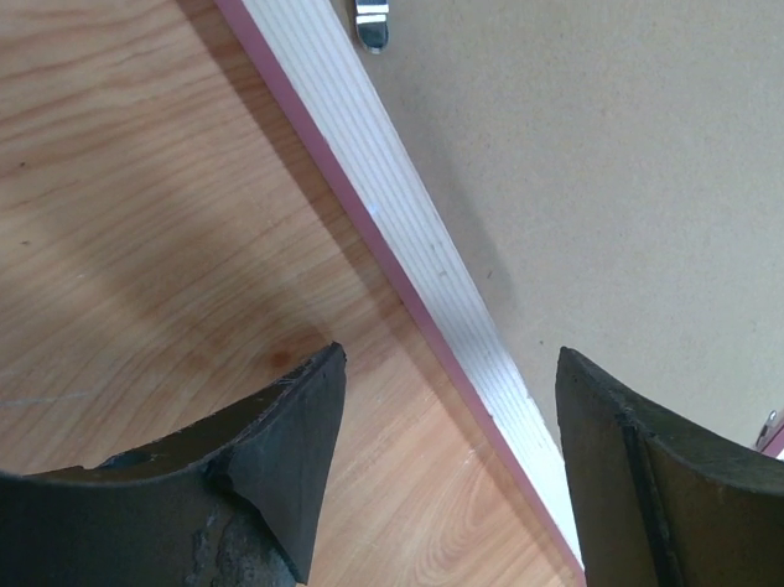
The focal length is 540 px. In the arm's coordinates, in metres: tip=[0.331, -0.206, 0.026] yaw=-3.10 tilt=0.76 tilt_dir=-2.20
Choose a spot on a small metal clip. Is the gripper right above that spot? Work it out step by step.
Small metal clip: pixel (375, 39)
Going straight down, the gripper lands at: (421, 337)
Offset right in the image ≈ -0.014 m
Offset up in the image ≈ 0.081 m
Image right, in the arm's axes = (cos(yaw), sin(yaw)) = (cos(-3.10), sin(-3.10)) = (-0.999, -0.042)
Image up, in the arm's axes = (-sin(yaw), cos(yaw)) = (0.042, -0.999)
Move = offset right × image right + offset up × image up = -0.014 × (-0.999, -0.042) + 0.081 × (0.042, -0.999) = (0.017, -0.080) m
Goal = tip + move = (0.331, -0.206) + (0.017, -0.080) = (0.348, -0.286) m
Distance to move = √(0.017² + (-0.080)²) = 0.082 m
Lined up (within 0.02 m)? 0.082 ≥ 0.02, so no
